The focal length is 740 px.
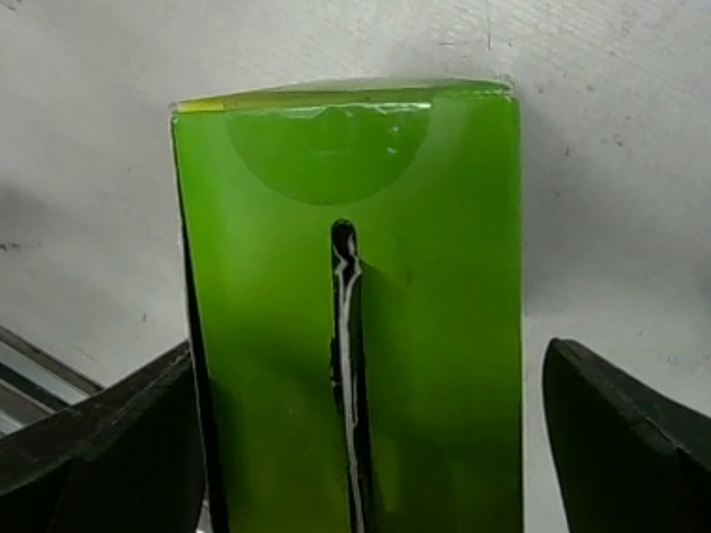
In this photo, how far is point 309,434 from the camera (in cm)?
12.2

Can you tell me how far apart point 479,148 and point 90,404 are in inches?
2.63

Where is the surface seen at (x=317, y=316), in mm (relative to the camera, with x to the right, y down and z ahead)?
(-6, 8, 116)

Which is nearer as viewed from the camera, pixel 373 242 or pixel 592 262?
pixel 373 242

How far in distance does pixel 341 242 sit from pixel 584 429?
0.05 metres

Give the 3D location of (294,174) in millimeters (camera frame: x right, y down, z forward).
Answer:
(-9, -14, 111)

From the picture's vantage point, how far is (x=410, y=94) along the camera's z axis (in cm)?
10.9

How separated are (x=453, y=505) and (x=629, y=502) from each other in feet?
0.10

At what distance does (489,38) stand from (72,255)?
20.1 centimetres

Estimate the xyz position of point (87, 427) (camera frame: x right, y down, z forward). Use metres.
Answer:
(-0.035, 0.021, 0.098)

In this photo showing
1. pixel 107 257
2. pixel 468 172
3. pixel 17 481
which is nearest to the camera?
pixel 17 481

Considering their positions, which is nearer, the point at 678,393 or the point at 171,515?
the point at 171,515

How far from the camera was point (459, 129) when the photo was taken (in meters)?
0.10

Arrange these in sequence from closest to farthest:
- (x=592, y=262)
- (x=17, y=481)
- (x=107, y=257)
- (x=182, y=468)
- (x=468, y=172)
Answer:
(x=17, y=481)
(x=468, y=172)
(x=182, y=468)
(x=592, y=262)
(x=107, y=257)

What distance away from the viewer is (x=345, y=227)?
4.38 inches

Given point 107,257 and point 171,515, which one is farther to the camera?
point 107,257

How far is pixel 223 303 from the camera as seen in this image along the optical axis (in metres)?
0.12

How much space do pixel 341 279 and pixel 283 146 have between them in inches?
0.85

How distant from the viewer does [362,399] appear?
11.7cm

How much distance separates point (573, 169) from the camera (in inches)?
10.86

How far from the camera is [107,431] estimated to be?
9.7cm

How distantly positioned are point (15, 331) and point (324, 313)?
0.909 ft

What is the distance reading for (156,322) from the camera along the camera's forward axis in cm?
33.0
